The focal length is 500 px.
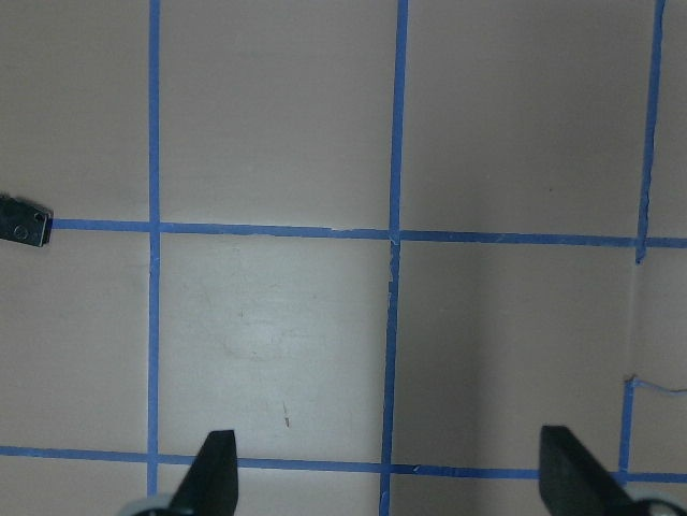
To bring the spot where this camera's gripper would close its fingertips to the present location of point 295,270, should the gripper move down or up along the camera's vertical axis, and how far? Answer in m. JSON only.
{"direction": "up", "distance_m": 0.047}

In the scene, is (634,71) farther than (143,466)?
No

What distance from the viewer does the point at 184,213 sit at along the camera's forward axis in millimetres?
498

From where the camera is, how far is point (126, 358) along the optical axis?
0.509 meters

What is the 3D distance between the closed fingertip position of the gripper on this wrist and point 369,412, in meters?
0.362

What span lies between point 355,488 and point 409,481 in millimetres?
56

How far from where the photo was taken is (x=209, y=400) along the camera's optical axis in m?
0.511

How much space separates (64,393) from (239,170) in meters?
0.294

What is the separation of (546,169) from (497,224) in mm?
71

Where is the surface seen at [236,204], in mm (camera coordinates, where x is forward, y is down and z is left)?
(496, -55, 109)

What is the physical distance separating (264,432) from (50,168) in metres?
0.342

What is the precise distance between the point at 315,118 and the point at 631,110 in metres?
0.307

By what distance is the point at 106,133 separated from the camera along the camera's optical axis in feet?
1.619

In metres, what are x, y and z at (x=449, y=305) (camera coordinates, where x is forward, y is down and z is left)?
(0.499, 0.046, -0.103)

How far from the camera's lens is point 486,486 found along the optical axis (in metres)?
0.512

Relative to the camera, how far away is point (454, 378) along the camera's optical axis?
0.504 metres

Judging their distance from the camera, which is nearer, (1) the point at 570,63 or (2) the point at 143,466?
(1) the point at 570,63

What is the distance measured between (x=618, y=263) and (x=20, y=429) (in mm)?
634

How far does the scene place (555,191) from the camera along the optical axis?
0.489 meters

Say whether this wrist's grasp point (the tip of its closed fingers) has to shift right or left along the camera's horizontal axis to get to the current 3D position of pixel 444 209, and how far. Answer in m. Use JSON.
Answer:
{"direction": "right", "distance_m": 0.085}

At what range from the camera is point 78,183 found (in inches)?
19.59

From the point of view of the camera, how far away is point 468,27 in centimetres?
47.9

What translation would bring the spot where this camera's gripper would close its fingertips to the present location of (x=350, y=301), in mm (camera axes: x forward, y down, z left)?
(340, -16, 8)

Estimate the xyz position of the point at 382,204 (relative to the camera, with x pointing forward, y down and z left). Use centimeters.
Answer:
(49.3, -5.5, -3.6)
